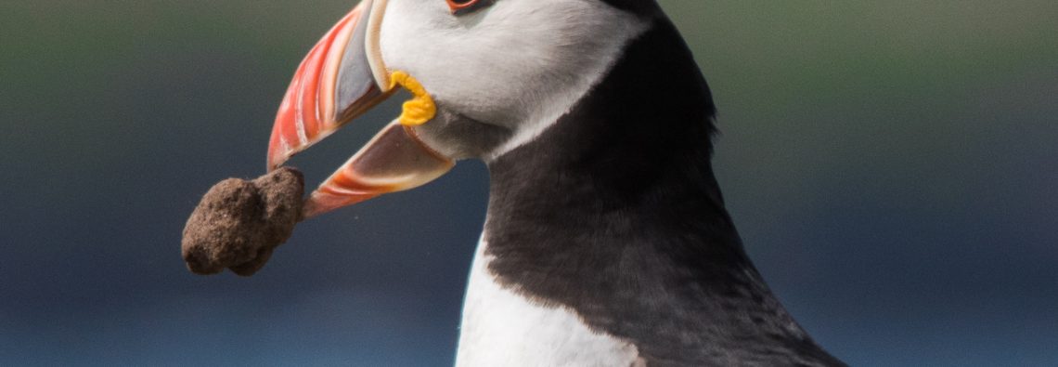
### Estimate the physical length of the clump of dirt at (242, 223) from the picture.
34 millimetres

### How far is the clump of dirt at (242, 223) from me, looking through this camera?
483 millimetres

